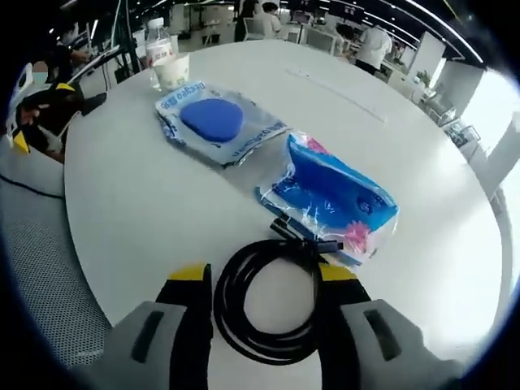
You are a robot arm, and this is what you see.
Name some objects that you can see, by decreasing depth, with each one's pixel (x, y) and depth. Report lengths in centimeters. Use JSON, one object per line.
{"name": "white paper cup", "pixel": [172, 72], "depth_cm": 21.2}
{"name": "white blue wipes package", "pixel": [221, 126], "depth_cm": 20.8}
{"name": "blue plastic package", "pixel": [326, 197], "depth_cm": 16.4}

